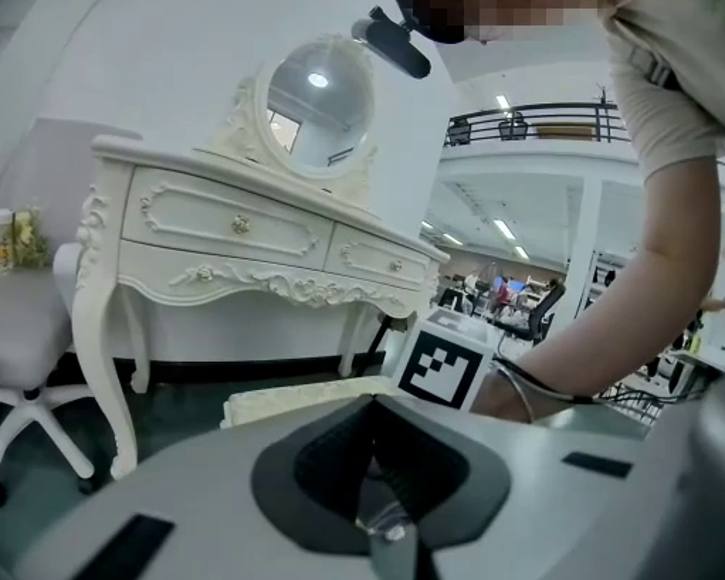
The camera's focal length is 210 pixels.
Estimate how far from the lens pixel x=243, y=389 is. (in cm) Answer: 81.3
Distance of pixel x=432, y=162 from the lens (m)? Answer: 1.163
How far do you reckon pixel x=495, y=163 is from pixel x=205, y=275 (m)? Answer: 3.484
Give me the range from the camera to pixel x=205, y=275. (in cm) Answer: 31.8
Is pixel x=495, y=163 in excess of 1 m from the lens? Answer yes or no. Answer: yes
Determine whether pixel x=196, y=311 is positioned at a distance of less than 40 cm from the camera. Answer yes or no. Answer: no
